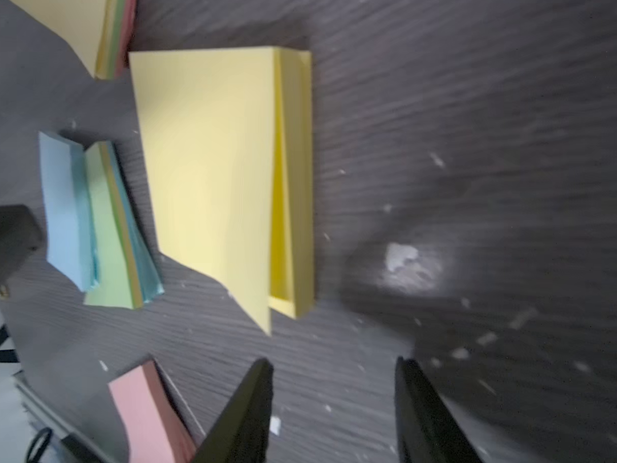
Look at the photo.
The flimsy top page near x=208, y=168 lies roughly 7.0 cm from the fingertips.
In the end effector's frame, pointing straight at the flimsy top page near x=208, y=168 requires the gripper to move up.
